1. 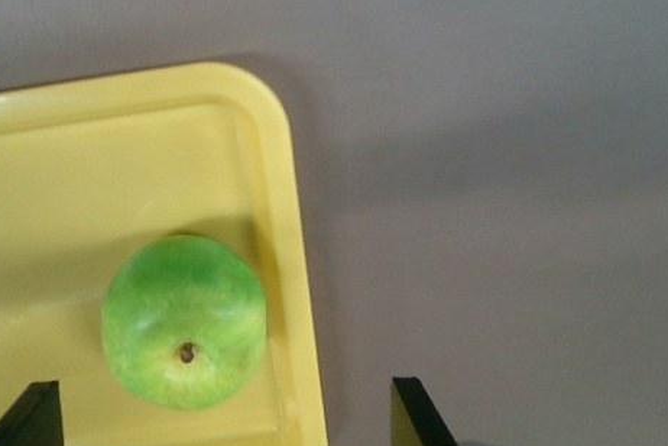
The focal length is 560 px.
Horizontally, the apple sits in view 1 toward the left.
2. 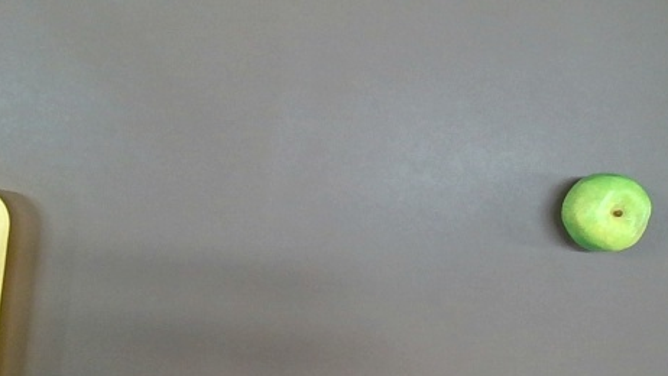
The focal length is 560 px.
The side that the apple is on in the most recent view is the right.
